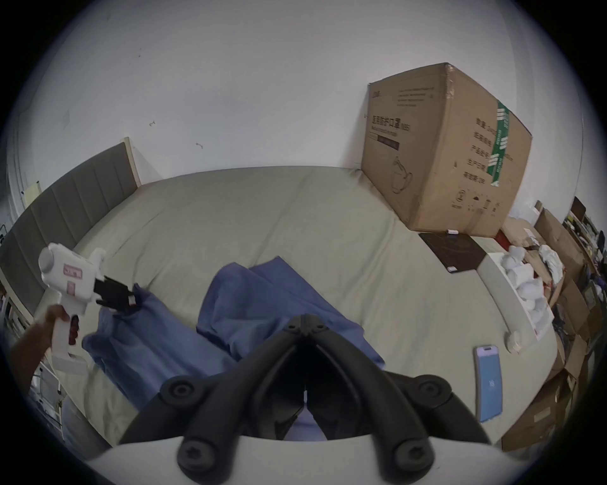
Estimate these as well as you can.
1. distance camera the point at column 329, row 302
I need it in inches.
11.7 inches
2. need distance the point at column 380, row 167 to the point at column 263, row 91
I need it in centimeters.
68.3 centimeters
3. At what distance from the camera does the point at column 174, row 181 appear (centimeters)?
82.7 centimeters
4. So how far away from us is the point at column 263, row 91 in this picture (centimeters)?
67.3 centimeters
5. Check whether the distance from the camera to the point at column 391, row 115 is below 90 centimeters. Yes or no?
yes
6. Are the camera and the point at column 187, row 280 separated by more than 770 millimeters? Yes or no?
no
